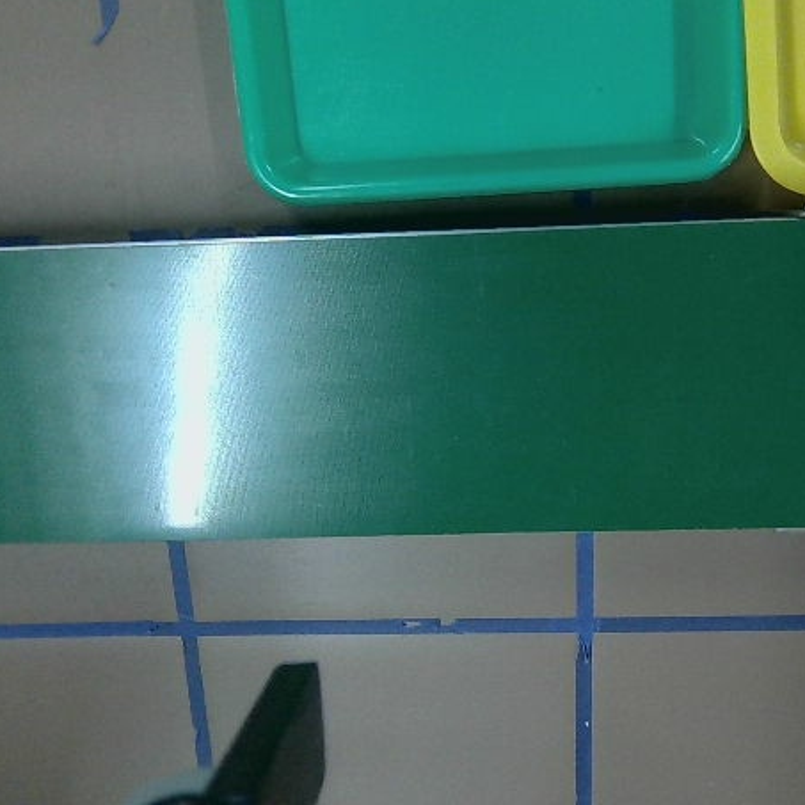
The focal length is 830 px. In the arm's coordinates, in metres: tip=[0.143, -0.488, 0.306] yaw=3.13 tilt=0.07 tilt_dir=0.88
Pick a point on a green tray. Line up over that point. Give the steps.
Green tray: at (425, 75)
Going straight down, the gripper lands at: (554, 414)
Error right in the image ≈ -0.065 m
Error up in the image ≈ 0.168 m
Image right, in the arm's axes = (cos(yaw), sin(yaw)) = (cos(3.13), sin(3.13)) = (-1.000, 0.012)
Image up, in the arm's axes = (-sin(yaw), cos(yaw)) = (-0.012, -1.000)
Move = error right × image right + error up × image up = -0.065 × (-1.000, 0.012) + 0.168 × (-0.012, -1.000) = (0.063, -0.169) m
Goal = tip + move = (0.143, -0.488) + (0.063, -0.169) = (0.206, -0.657) m
Length of the move = √(0.063² + (-0.169)²) = 0.180 m
Lined up already (within 0.02 m)? 0.180 ≥ 0.02, so no
